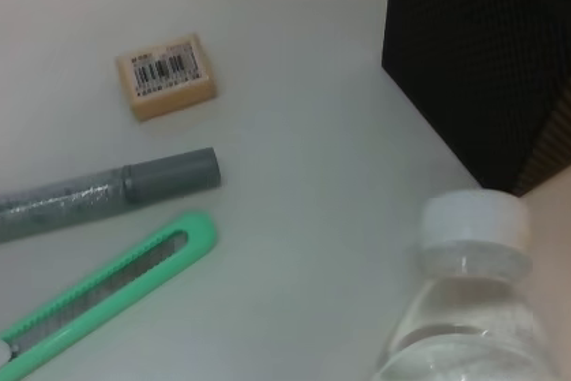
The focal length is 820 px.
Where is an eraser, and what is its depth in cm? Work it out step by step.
Position in the image: (166, 78)
Endpoints: (124, 90), (209, 63)
Span in the image = sqrt((209 - 124)**2 + (90 - 63)**2) = 89 px
Actual span ~ 3.2 cm
Distance from the camera = focal length * actual span / span in the image = 820 * 3.2 / 89 = 29.5 cm
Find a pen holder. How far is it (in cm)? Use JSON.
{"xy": [530, 45], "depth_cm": 21.4}
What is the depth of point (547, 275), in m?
0.276
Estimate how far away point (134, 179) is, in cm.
28.5
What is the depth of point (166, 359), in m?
0.276
